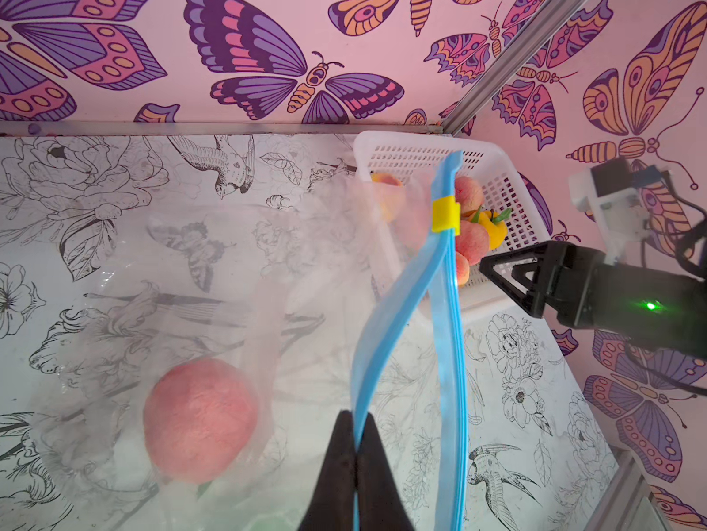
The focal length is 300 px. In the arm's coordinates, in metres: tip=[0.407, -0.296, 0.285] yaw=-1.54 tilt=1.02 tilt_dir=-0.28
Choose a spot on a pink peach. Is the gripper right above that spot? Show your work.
Pink peach: pixel (200, 421)
Where the gripper would land: (240, 425)
Error right in the picture: about -0.040 m
Error up in the picture: about 0.003 m
Picture right, in the arm's axes = (cos(yaw), sin(yaw)) = (cos(-1.54), sin(-1.54)) = (0.031, -1.000)
Picture up, in the arm's axes = (-sin(yaw), cos(yaw)) = (1.000, 0.031)
Move = error right * picture right + error up * picture up = -0.040 * (0.031, -1.000) + 0.003 * (1.000, 0.031) = (0.002, 0.040) m
Goal = tip + move = (0.407, -0.296) + (0.002, 0.040) = (0.409, -0.256) m
Length of the move = sqrt(0.002^2 + 0.040^2) = 0.040 m
Lined up (within 0.02 m)? 0.040 >= 0.02, so no
